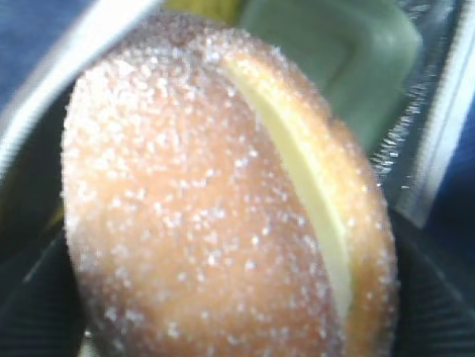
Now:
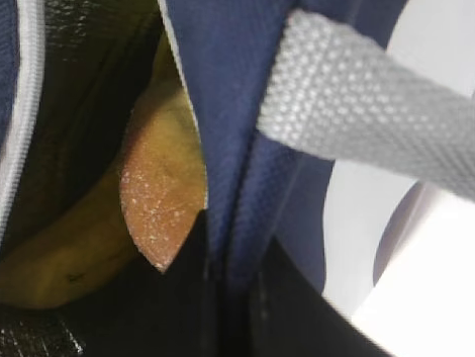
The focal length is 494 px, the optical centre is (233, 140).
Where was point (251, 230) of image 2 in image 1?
moved
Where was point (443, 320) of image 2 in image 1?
out of view
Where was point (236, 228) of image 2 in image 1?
moved
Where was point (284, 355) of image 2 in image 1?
on the gripper
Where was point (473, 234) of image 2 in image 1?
out of view
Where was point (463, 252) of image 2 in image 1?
out of view
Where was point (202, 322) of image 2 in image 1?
on the gripper
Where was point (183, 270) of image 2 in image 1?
on the gripper
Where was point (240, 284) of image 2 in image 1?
on the gripper
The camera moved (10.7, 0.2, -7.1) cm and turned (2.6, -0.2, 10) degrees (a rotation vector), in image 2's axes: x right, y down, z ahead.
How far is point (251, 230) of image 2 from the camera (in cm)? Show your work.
Match in image 1: it moved, so can't triangulate
Estimated depth ≈ 8.8 cm
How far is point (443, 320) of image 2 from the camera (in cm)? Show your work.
Match in image 1: out of view, so can't triangulate
Estimated depth ≈ 26.9 cm
